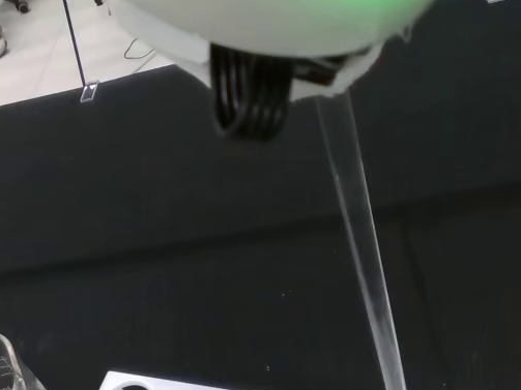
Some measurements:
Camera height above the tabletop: 39.2 cm
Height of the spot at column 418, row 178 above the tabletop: 0.0 cm
